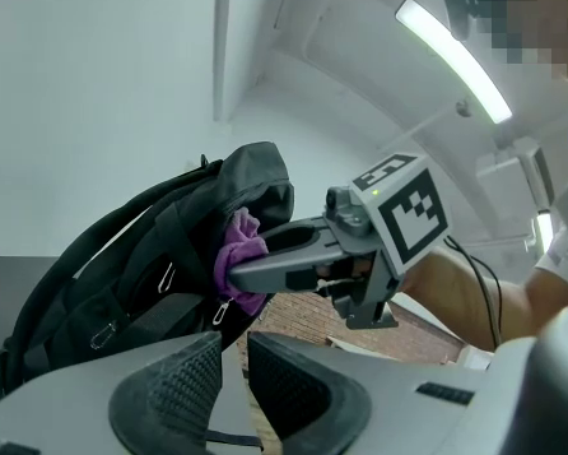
(1) Depth estimate for the surface at column 320, row 314, please. Roughly is fine.
Solution: ~77in
(2) Depth estimate for the surface at column 391, row 194, please. Roughly is fine.
Solution: ~5in
(3) Depth estimate for the surface at column 191, row 261, please. Roughly is fine.
Solution: ~6in
(4) Depth estimate for the surface at column 217, row 78, please. Roughly is fine.
Solution: ~44in
(5) Depth estimate for the surface at column 176, row 233, please. Roughly is fine.
Solution: ~6in
